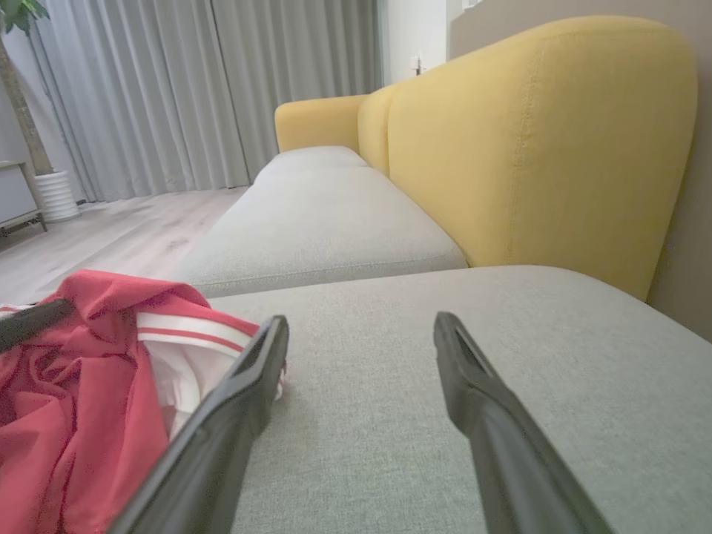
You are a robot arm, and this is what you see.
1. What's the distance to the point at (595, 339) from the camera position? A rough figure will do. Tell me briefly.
The point at (595, 339) sits 32 centimeters from the camera.
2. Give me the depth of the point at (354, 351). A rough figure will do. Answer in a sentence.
The point at (354, 351) lies at roughly 31 centimeters from the camera.
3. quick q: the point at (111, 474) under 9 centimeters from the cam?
Nope.
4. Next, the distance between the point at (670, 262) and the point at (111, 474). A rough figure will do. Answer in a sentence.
Between the point at (670, 262) and the point at (111, 474), the distance is 81 centimeters.
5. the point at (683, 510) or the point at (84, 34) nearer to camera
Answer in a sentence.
Looking at the point at (683, 510) and the point at (84, 34), the camera sits closer to the point at (683, 510).
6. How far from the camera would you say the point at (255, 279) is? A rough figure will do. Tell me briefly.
The point at (255, 279) is at a depth of 62 centimeters.
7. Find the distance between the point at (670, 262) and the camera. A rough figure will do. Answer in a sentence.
The camera is separated from the point at (670, 262) by 62 centimeters.
